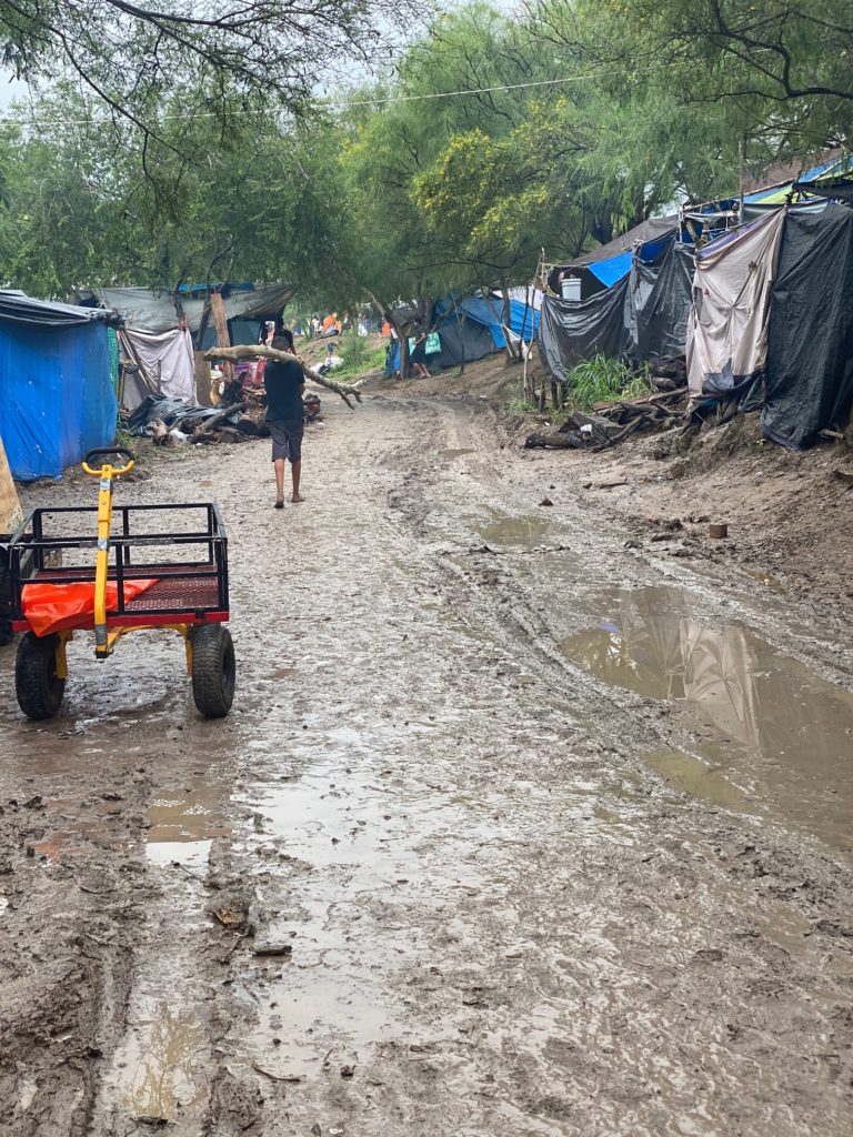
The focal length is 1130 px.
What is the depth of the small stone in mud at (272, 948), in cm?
347.3
